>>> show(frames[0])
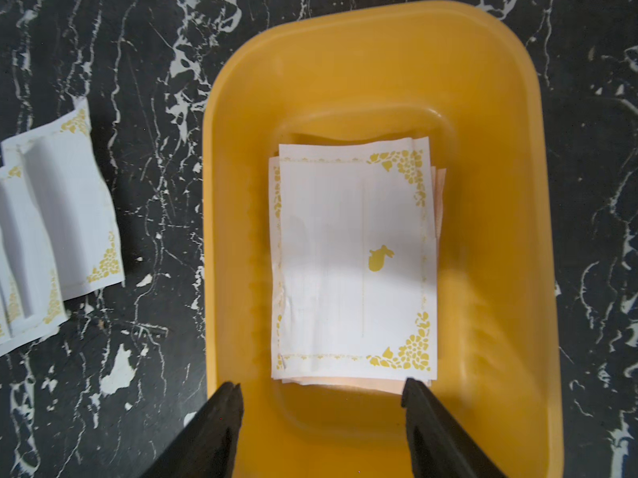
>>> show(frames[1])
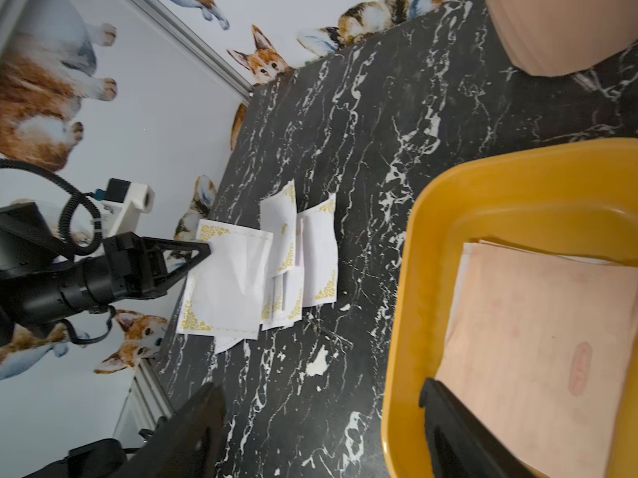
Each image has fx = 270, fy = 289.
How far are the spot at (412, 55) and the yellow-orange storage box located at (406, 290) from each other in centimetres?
Best guess: 32.9 cm.
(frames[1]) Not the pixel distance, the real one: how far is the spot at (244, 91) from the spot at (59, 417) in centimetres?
Close to 85.1 cm.
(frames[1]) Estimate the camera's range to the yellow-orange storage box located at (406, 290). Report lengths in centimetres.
Close to 22.2 cm.
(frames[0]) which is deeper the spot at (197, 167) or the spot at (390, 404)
the spot at (197, 167)
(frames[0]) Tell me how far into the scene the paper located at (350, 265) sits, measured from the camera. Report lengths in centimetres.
Estimated at 17.1 cm.
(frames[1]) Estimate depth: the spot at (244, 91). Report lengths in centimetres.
Approximately 75.6 cm.
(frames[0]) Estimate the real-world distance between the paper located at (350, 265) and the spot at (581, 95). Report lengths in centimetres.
I'd say 18.6 cm.
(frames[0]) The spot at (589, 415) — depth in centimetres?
Depth: 16.6 cm.
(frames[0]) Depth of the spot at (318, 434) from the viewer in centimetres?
The spot at (318, 434) sits about 16.9 cm away.
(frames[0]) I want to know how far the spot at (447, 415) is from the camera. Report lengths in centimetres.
Close to 7.5 cm.
